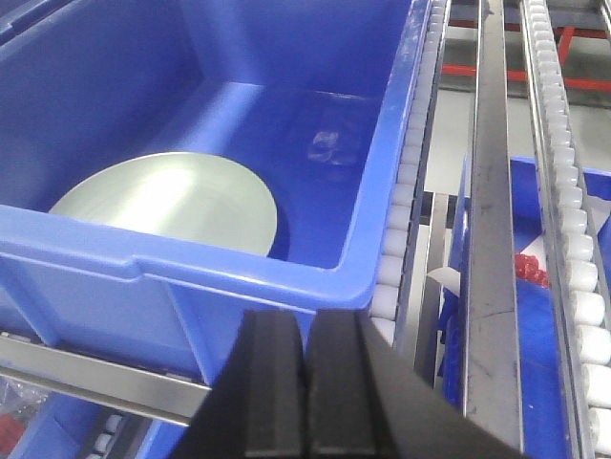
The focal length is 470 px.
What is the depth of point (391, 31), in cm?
58.2
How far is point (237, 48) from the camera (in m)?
0.652
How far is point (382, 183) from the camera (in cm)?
27.2
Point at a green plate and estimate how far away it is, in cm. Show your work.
Position in the image: (173, 203)
Edge pixels: (90, 176), (277, 213)
Apparent span = √((277 - 90)² + (213 - 176)²) = 191 px
Physical span ≈ 19.9 cm
Depth = focal length × physical span / apparent span = 470 × 19.9 / 191 = 49.0 cm
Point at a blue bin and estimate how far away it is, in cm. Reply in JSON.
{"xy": [219, 267], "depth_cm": 23.0}
